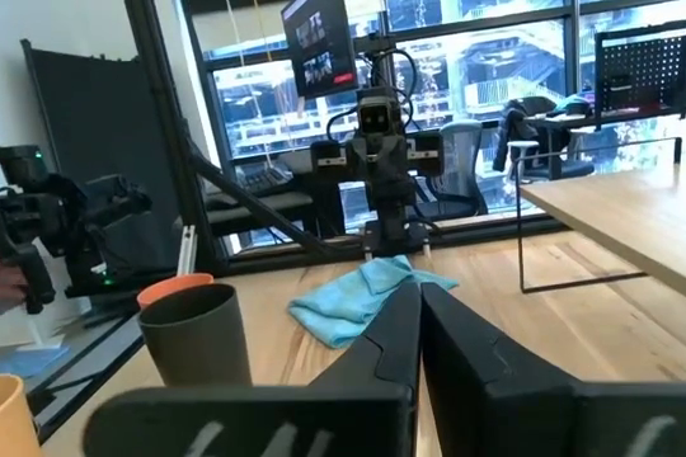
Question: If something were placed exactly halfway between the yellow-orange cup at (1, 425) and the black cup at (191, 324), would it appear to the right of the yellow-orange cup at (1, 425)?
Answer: yes

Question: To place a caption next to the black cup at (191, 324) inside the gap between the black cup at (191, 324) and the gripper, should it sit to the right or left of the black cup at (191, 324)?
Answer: right

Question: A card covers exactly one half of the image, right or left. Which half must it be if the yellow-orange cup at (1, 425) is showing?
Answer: right

